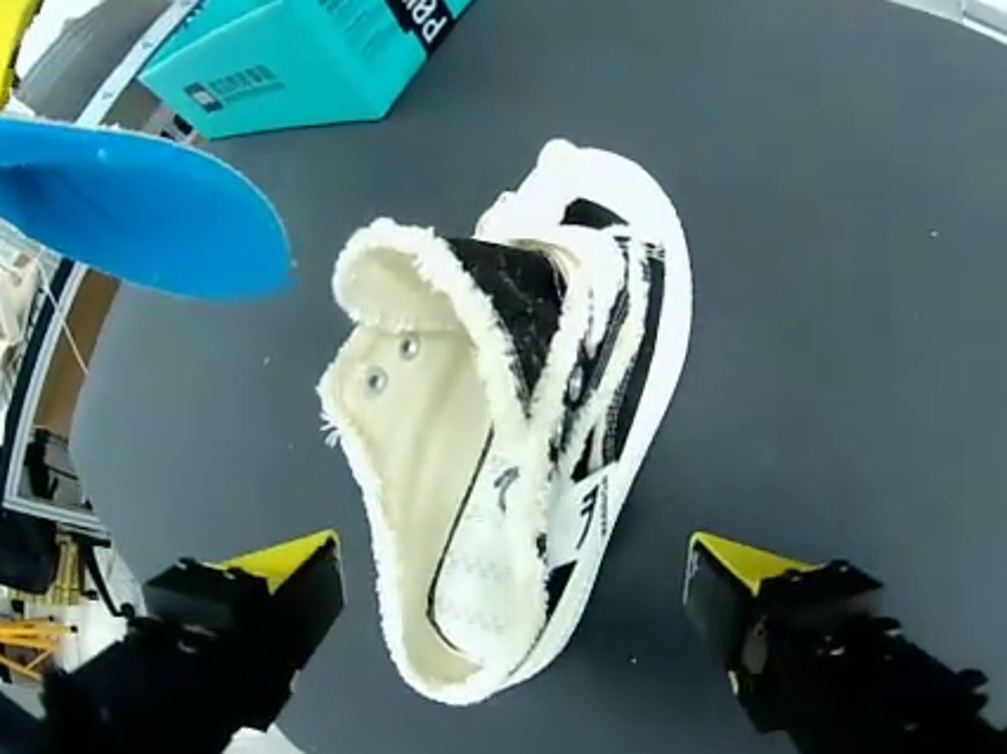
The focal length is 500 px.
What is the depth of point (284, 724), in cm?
22.9
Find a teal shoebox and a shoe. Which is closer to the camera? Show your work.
Teal shoebox: pixel (315, 36), depth ≈ 30.0 cm
Shoe: pixel (499, 386), depth ≈ 13.2 cm
Comparison: 13.2 < 30.0
Answer: shoe
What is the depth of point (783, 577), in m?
0.071
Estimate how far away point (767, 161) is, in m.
0.251
